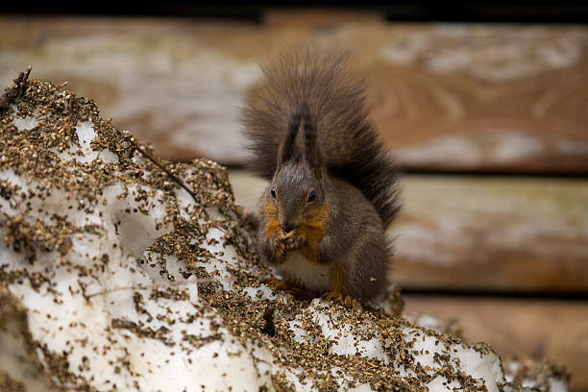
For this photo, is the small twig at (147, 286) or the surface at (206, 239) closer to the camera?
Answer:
small twig at (147, 286)
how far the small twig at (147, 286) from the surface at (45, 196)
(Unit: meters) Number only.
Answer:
0.111
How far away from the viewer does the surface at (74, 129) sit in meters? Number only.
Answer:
0.864
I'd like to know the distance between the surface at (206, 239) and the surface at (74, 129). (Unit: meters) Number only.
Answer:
0.164
